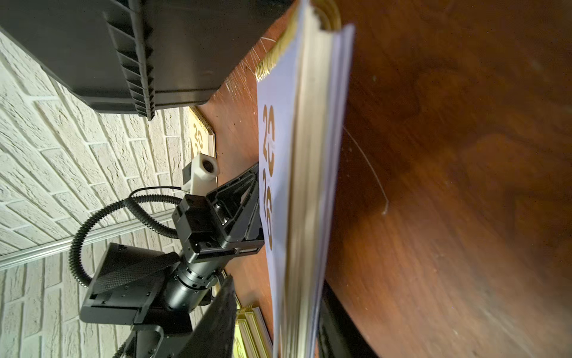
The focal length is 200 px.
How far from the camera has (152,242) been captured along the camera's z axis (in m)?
0.878

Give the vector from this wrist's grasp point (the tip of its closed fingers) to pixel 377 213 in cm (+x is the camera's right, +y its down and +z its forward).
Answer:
(5.7, -3.1, 2.0)

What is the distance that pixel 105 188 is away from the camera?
663 mm

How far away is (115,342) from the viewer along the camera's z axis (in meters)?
0.696

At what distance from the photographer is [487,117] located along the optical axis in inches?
2.75

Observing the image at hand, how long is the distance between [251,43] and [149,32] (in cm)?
8.5

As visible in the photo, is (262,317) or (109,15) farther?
(262,317)

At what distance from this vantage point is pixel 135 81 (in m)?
0.184

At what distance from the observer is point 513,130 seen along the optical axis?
0.215 feet

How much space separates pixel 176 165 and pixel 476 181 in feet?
2.570

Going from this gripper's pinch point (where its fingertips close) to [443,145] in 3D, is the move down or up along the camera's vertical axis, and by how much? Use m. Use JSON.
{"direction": "up", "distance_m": 0.062}

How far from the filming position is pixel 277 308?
9.0 centimetres

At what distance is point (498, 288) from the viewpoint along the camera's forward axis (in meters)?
0.077

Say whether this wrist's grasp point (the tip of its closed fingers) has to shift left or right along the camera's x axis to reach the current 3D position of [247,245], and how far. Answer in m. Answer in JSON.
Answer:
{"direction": "left", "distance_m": 0.035}

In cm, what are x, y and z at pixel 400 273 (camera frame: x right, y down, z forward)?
(6.8, 5.0, 11.0)

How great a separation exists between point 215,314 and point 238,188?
16.2cm

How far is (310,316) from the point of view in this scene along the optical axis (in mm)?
83

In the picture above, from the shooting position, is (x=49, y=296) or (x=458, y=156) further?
(x=49, y=296)

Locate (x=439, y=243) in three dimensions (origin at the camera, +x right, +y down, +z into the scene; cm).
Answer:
(7.4, 2.9, 9.1)

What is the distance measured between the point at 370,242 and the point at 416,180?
47mm

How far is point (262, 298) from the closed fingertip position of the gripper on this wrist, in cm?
26.7

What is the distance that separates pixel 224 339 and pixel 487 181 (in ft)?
0.368

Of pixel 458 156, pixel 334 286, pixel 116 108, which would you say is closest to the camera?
pixel 458 156

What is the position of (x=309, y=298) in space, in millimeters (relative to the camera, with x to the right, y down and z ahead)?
(13, 46, 82)

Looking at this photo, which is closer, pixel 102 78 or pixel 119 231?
pixel 102 78

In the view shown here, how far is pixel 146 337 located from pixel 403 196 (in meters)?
0.294

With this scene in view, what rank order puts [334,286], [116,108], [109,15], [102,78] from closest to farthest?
[109,15]
[334,286]
[102,78]
[116,108]
